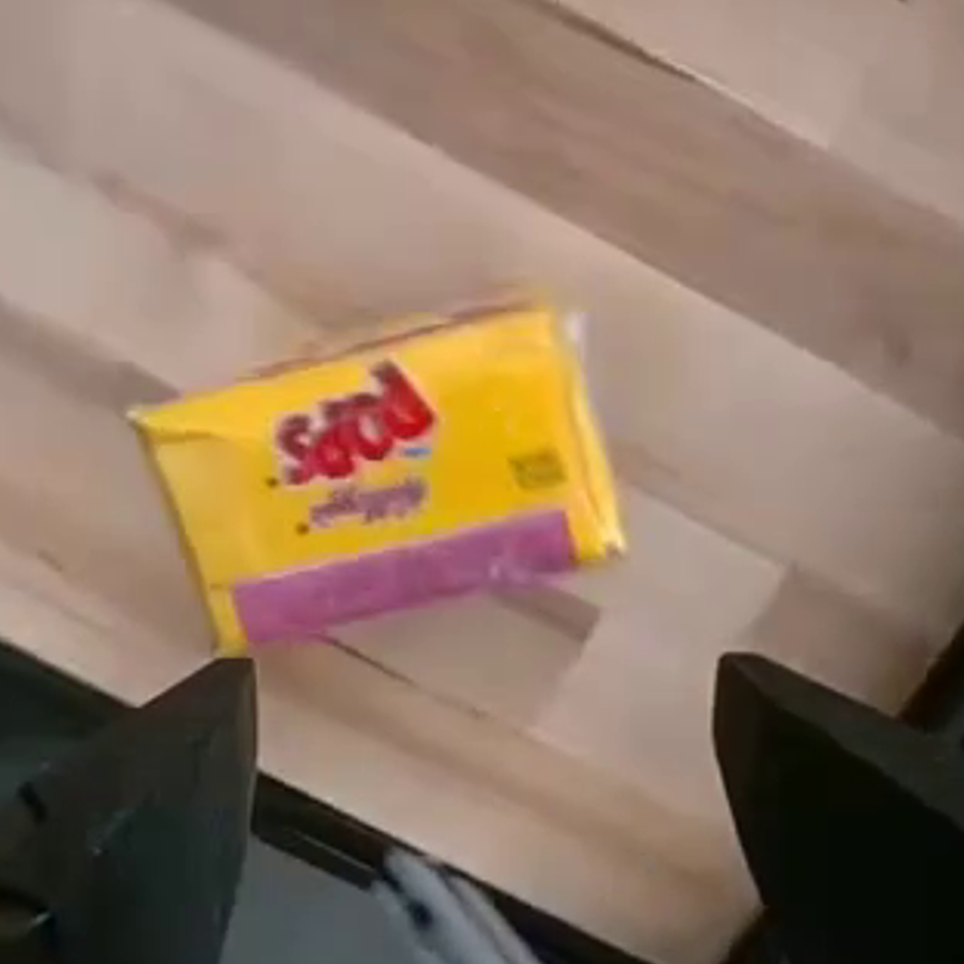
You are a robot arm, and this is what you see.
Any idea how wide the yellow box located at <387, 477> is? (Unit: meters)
0.040 meters

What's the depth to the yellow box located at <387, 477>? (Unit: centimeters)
15.7 centimeters

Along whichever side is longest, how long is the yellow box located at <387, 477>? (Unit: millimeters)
67 millimeters

